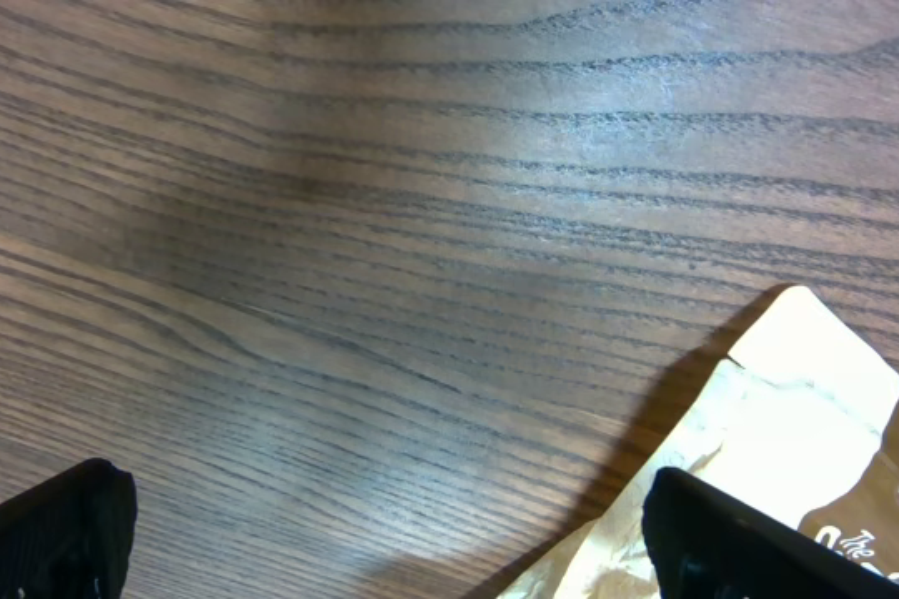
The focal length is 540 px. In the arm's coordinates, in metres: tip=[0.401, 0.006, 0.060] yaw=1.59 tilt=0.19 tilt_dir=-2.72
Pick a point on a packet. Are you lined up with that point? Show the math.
Packet: pixel (778, 433)
Spot straight below the gripper: (397, 353)
Gap right in the image ≈ 0.111 m
Gap up in the image ≈ -0.020 m
Image right, in the arm's axes = (cos(yaw), sin(yaw)) = (cos(1.59), sin(1.59)) = (-0.019, 1.000)
Image up, in the arm's axes = (-sin(yaw), cos(yaw)) = (-1.000, -0.019)
Move = gap right × image right + gap up × image up = 0.111 × (-0.019, 1.000) + (-0.020) × (-1.000, -0.019) = (0.018, 0.111) m
Target = tip + move = (0.401, 0.006) + (0.018, 0.111) = (0.419, 0.117) m
Distance to move = √(0.018² + 0.111²) = 0.112 m
Lined up (within 0.02 m)? 0.112 ≥ 0.02, so no
